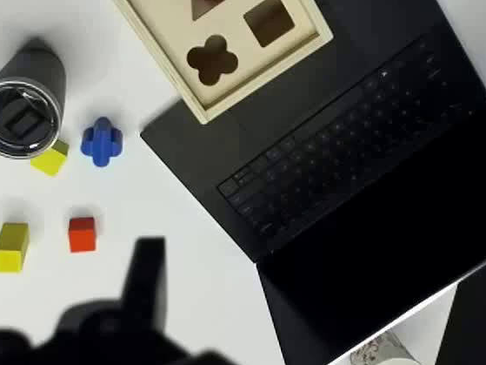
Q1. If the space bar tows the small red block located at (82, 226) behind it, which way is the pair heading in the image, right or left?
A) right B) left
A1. A) right

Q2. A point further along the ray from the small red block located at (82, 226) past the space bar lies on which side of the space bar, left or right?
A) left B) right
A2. B) right

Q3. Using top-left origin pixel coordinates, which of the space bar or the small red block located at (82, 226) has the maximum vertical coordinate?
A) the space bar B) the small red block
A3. B) the small red block

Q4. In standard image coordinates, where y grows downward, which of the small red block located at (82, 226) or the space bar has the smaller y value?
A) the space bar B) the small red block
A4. A) the space bar

